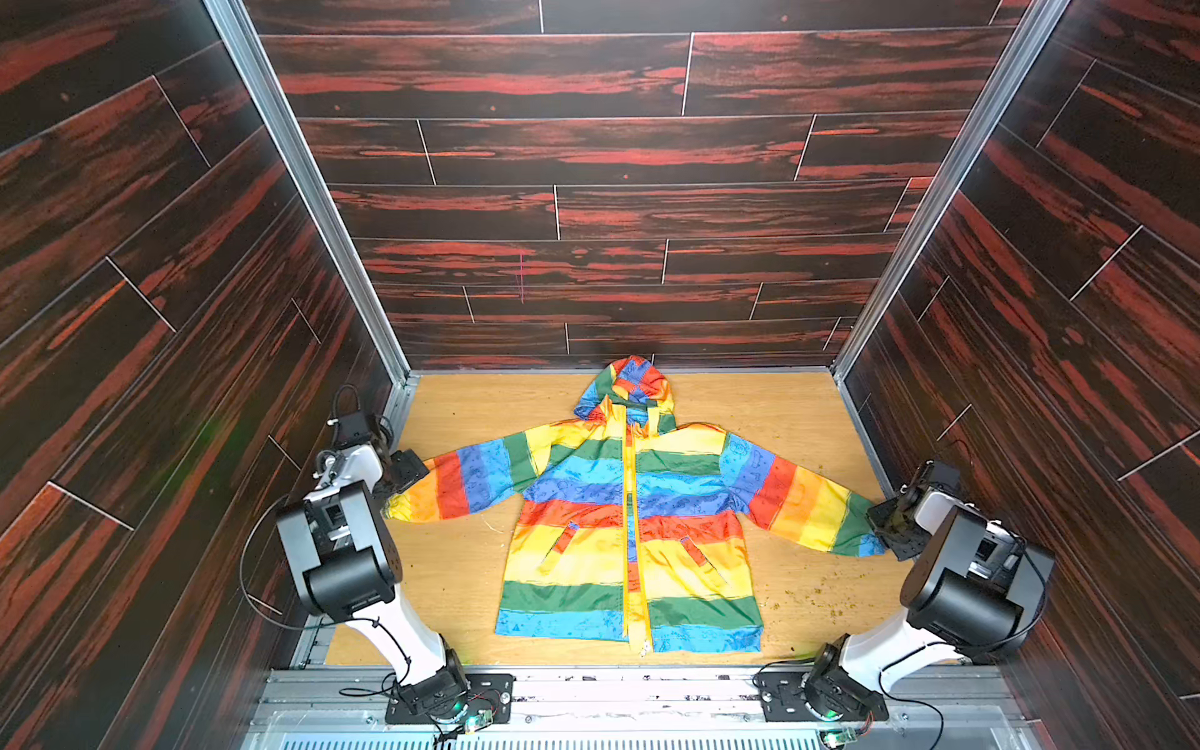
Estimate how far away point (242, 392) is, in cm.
71.9
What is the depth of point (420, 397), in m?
1.179
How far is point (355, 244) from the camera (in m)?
0.974
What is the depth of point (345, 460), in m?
0.623
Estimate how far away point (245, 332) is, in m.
0.720
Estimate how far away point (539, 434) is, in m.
1.099
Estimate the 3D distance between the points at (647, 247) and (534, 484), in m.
0.556
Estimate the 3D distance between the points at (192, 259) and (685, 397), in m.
0.971
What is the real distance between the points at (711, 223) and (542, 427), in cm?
58.0
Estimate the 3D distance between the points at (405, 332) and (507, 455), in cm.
42.1
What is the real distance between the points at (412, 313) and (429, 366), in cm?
18.0
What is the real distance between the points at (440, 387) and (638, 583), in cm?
71.8
